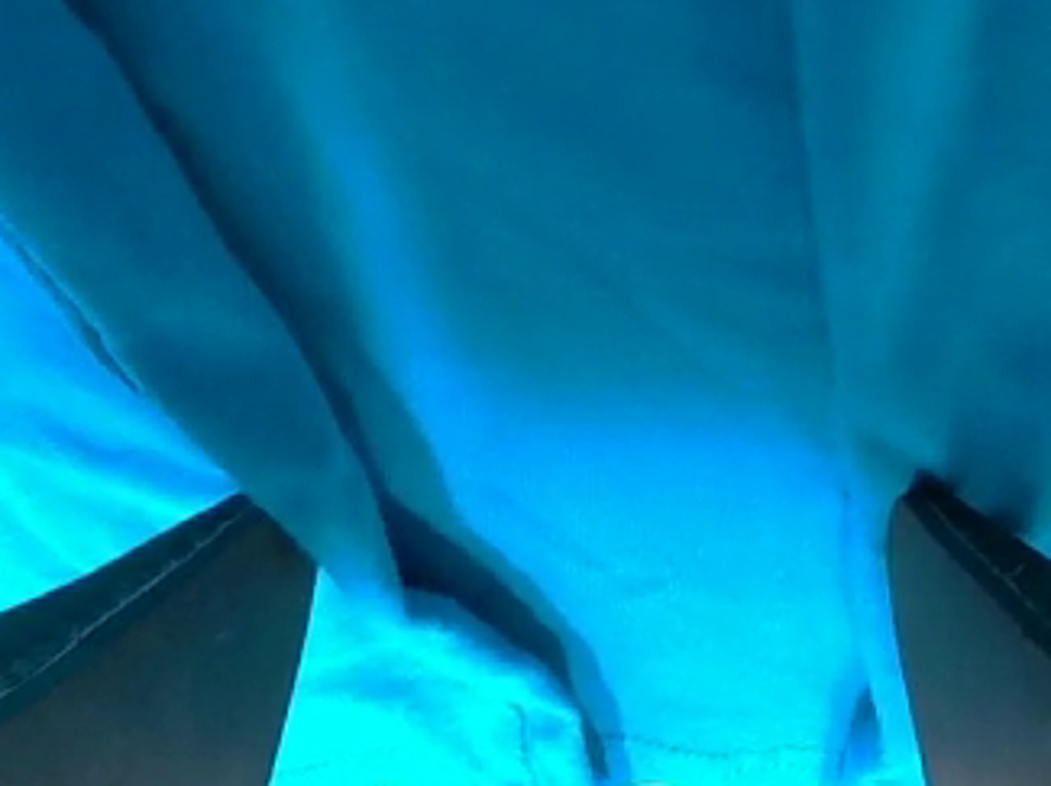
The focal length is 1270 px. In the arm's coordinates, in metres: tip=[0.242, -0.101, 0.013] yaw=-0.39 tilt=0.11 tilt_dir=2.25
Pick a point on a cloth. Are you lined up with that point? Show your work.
Cloth: at (638, 66)
Spot straight below the gripper: (602, 503)
Gap right in the picture: about 0.004 m
Gap up in the picture: about 0.060 m
Picture right, in the arm's axes = (cos(yaw), sin(yaw)) = (cos(-0.39), sin(-0.39)) = (0.925, -0.380)
Picture up, in the arm's axes = (-sin(yaw), cos(yaw)) = (0.380, 0.925)
Move = gap right * picture right + gap up * picture up = 0.004 * (0.925, -0.380) + 0.060 * (0.380, 0.925) = (0.027, 0.054) m
Target = tip + move = (0.242, -0.101) + (0.027, 0.054) = (0.269, -0.047) m
Length of the move = sqrt(0.027^2 + 0.054^2) = 0.060 m
Lined up (within 0.02 m)? 0.060 >= 0.02, so no
